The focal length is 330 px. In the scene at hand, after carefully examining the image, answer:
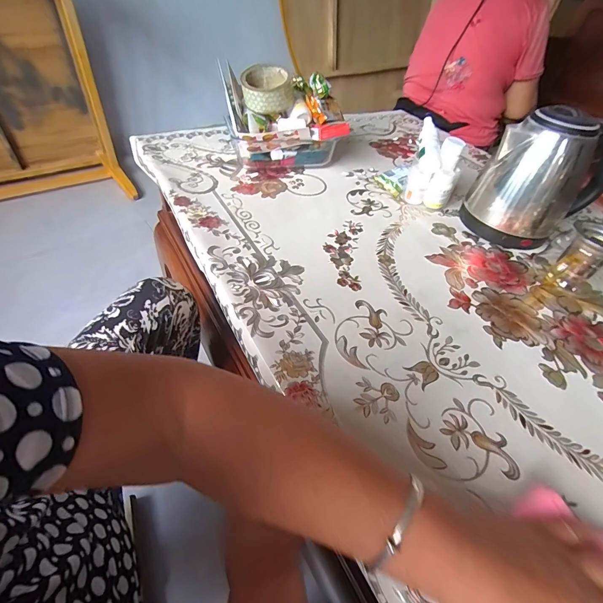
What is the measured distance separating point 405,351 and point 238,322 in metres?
0.200

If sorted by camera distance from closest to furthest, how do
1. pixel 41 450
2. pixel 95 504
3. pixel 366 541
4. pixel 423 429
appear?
pixel 41 450
pixel 366 541
pixel 423 429
pixel 95 504

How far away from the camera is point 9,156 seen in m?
1.329

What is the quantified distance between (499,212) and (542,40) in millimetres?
867

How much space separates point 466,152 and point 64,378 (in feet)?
3.065

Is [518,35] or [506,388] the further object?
[518,35]

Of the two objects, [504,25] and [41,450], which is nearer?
[41,450]

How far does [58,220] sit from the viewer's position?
4.120ft

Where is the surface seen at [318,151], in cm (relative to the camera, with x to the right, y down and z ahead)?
(3.3, -30.0, 66.3)

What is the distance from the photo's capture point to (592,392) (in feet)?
1.224

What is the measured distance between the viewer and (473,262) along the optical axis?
1.700 ft

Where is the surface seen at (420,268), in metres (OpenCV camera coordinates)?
(0.177, -0.049, 0.496)

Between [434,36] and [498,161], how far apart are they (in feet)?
2.580

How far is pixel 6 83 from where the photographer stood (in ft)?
3.877

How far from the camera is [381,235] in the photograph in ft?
1.786

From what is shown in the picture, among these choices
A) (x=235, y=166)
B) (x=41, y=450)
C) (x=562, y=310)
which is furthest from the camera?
(x=235, y=166)

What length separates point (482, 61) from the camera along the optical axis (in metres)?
1.001

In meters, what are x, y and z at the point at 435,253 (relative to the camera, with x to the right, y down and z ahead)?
(0.211, -0.076, 0.523)

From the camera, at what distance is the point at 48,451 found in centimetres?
16.0

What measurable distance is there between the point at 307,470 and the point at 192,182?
0.538m

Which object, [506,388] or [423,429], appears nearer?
[423,429]

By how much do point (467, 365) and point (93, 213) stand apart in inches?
57.06

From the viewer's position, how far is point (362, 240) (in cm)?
53.1
